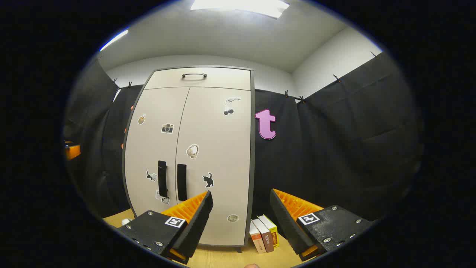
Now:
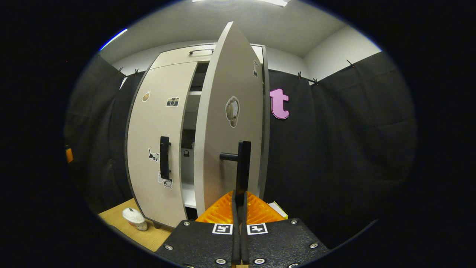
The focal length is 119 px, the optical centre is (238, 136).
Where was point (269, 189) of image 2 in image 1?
hidden
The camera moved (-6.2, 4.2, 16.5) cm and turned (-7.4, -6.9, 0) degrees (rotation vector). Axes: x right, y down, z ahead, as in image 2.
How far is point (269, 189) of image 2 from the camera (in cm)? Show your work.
In image 1: hidden, so can't triangulate
Depth by eye ≈ 38.3 cm
